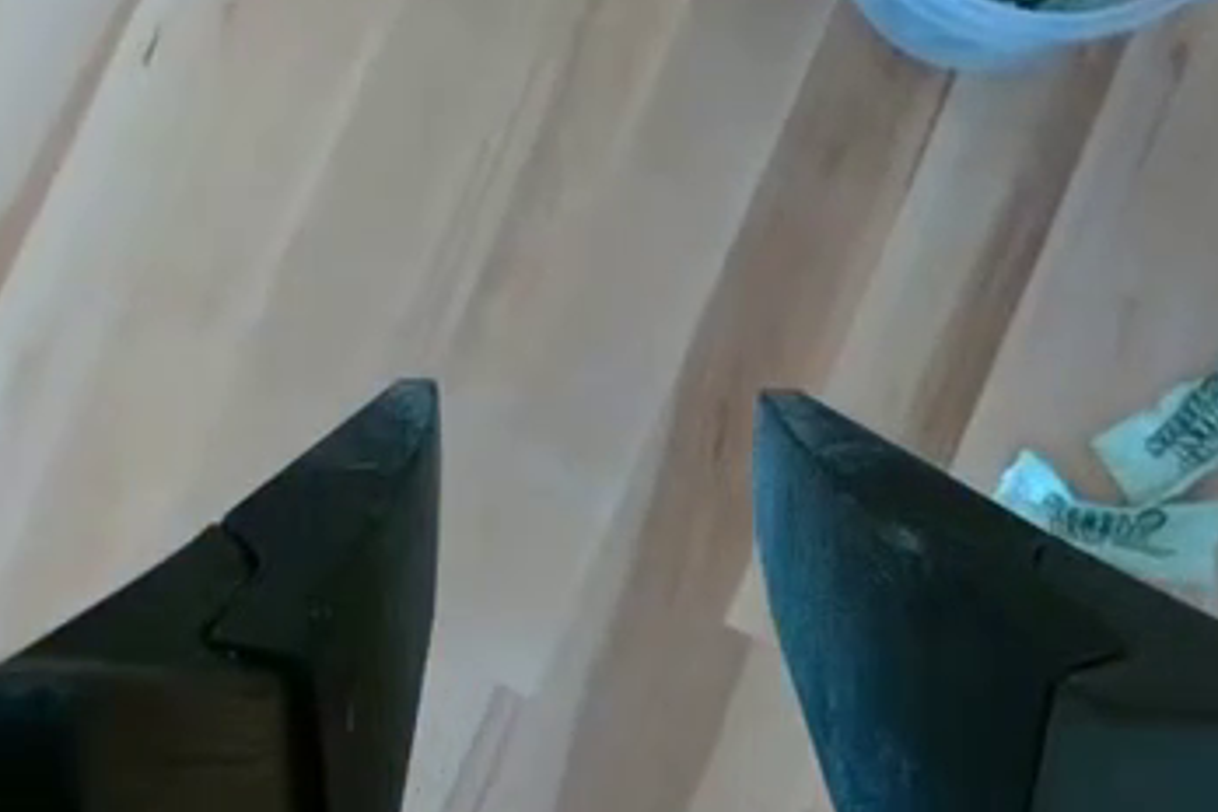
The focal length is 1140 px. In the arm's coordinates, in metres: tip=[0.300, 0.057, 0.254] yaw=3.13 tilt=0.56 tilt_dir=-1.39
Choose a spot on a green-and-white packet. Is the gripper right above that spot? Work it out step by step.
Green-and-white packet: pixel (1156, 540)
Where the gripper would land: (645, 469)
Gap right in the image ≈ 0.150 m
Gap up in the image ≈ -0.022 m
Image right, in the arm's axes = (cos(yaw), sin(yaw)) = (cos(3.13), sin(3.13)) = (-1.000, 0.012)
Image up, in the arm's axes = (-sin(yaw), cos(yaw)) = (-0.012, -1.000)
Move = gap right * image right + gap up * image up = 0.150 * (-1.000, 0.012) + (-0.022) * (-0.012, -1.000) = (-0.150, 0.024) m
New position = tip + move = (0.300, 0.057) + (-0.150, 0.024) = (0.150, 0.081) m
Length of the move = sqrt((-0.150)^2 + 0.024^2) = 0.152 m
Lined up (within 0.02 m)? 0.152 >= 0.02, so no
